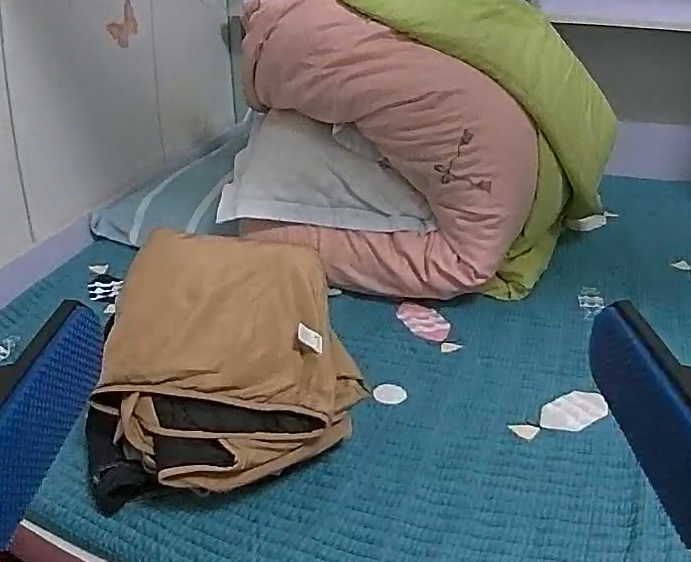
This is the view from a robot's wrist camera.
**Say the depth of point column 349, row 512.**
~623 mm

**Looking at this photo, what's the depth of point column 434, row 47?**
~897 mm

**What is the distance between the camera and point column 105, row 458?**
~597 mm

**how much further back is point column 17, row 274 compared to point column 506, row 542**
~350 mm

**How far from the camera would you say point column 400, row 268 is?**
~938 mm

**Let me know the depth of point column 491, row 216.**
~883 mm

**How far is point column 434, row 47 away from point column 400, row 268?**
~348 mm

